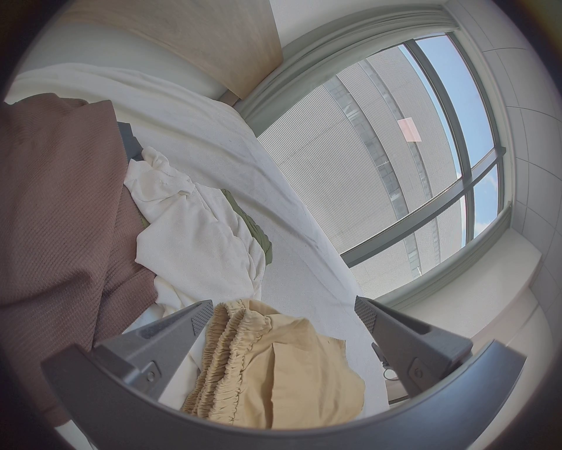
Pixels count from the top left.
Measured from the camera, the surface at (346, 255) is 55.9 inches away.
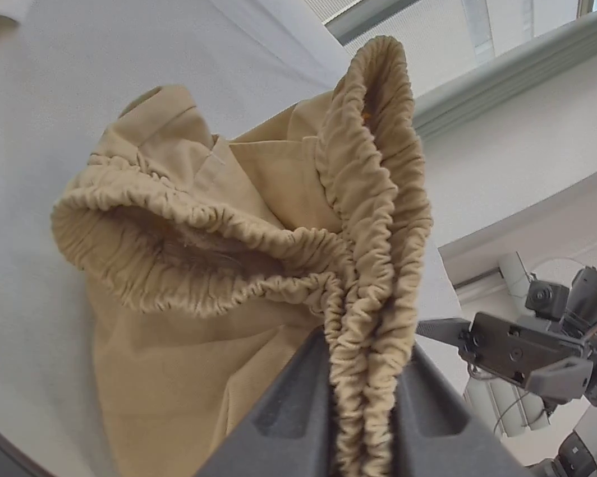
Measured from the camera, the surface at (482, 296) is 85.0 inches away.
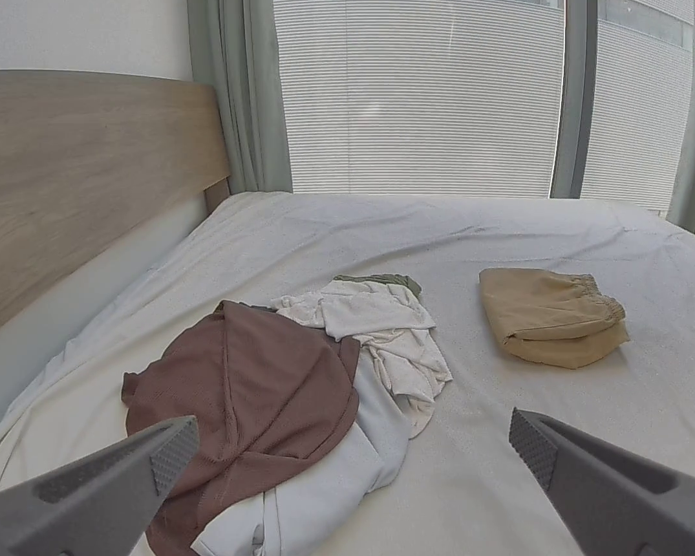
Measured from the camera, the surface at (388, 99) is 53.1 inches away.
